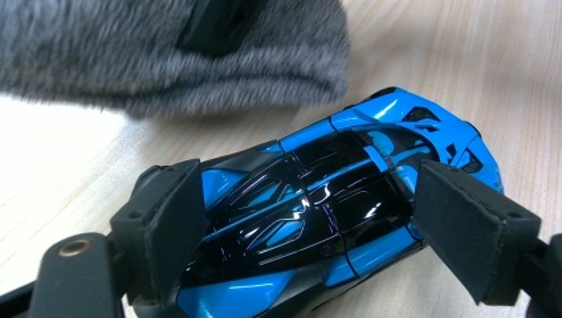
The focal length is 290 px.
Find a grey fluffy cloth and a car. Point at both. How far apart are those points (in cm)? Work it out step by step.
Grey fluffy cloth: at (90, 53), depth ~ 9.7 cm
Car: at (309, 195), depth ~ 10.2 cm
Difference in the image plane ~ 8.9 cm
Depth difference = 10.2 - 9.7 = 0.5 cm
Total distance = sqrt(difference in the image plane**2 + depth difference**2) = sqrt(8.9**2 + 0.5**2) = 8.9 cm
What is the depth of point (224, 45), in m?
0.120
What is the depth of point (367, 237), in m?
0.100
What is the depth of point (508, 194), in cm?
13.4
